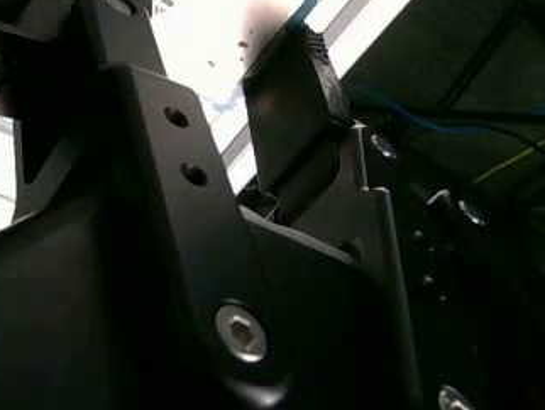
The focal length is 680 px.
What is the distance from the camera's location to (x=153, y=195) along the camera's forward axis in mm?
76

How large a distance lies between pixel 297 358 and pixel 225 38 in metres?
0.091

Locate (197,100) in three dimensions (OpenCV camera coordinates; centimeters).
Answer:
(-1.1, -1.5, 9.8)

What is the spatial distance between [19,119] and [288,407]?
66 mm

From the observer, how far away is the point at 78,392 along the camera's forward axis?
62 mm

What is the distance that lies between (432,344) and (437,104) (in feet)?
4.342

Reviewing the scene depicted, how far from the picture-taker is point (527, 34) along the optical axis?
1.275 metres

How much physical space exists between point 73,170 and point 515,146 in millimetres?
1470

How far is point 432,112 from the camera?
128.4 centimetres

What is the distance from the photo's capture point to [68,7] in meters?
0.114

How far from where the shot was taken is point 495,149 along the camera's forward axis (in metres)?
1.463

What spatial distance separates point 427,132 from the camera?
54.89 inches

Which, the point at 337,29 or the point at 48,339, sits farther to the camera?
the point at 337,29

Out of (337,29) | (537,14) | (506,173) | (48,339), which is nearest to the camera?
(48,339)

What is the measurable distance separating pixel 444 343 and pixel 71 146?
5.7 cm

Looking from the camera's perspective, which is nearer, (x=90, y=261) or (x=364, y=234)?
(x=90, y=261)

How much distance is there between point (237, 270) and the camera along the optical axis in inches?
3.01

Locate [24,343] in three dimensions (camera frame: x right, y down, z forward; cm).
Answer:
(-2.3, 1.3, 6.2)

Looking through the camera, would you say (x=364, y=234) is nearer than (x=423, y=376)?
No

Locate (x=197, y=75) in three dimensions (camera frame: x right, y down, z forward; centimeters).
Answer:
(-1.8, -3.1, 15.7)

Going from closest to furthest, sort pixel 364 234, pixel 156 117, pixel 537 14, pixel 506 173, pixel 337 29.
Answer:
pixel 156 117
pixel 364 234
pixel 337 29
pixel 537 14
pixel 506 173

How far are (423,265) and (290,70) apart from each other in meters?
0.066

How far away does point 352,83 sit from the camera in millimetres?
1306
